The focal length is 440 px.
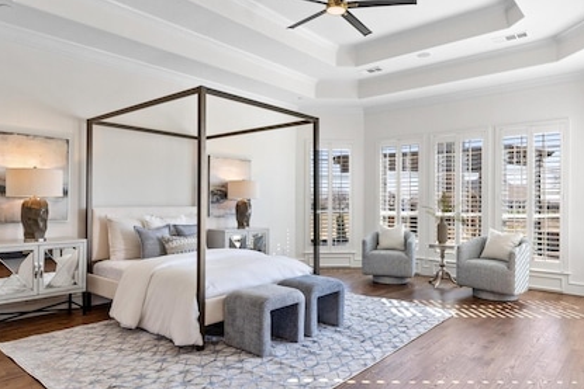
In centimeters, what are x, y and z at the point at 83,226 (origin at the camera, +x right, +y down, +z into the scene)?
(-241, 37, 508)

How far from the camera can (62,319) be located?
4568 mm

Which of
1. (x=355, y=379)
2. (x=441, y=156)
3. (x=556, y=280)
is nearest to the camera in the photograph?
(x=355, y=379)

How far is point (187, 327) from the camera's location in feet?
11.8

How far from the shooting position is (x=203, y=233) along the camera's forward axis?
142 inches

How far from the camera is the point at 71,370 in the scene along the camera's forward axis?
324 centimetres

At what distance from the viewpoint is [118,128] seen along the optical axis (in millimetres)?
5247

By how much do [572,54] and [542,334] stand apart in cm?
333

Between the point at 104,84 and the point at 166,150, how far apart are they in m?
1.11

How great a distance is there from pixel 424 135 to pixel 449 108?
587 mm

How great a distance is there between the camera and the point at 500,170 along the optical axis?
6.55 m

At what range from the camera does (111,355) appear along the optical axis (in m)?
3.50

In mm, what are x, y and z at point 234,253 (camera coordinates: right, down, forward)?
(-641, 660, 4870)

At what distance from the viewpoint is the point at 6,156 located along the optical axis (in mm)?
4470

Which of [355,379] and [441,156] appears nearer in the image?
[355,379]

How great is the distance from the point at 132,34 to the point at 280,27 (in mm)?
1716

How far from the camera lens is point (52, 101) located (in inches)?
190

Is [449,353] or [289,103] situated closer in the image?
[449,353]

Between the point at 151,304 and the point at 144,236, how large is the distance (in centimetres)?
113

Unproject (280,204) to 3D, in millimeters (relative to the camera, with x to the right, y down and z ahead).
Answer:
(-192, 171, 7586)

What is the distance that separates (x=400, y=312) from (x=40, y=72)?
474 centimetres

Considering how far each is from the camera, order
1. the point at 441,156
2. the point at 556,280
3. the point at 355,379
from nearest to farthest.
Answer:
the point at 355,379 → the point at 556,280 → the point at 441,156

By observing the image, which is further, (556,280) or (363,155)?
(363,155)
